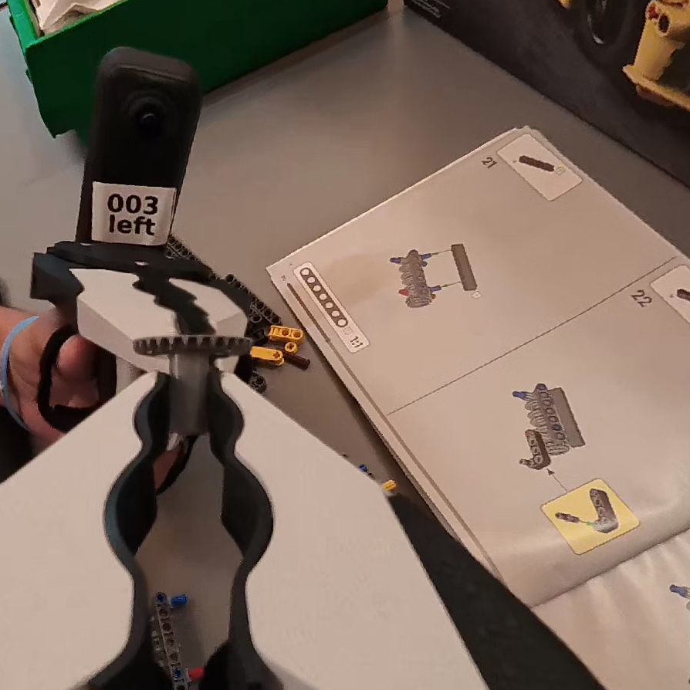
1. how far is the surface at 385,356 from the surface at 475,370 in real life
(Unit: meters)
0.051 meters
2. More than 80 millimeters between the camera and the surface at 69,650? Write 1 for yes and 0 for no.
0
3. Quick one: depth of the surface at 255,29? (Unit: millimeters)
504 millimeters
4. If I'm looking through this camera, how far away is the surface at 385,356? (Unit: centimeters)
39.7 centimeters
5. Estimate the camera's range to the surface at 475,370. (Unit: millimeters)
388 millimeters
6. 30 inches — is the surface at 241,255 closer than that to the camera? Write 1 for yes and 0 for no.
1
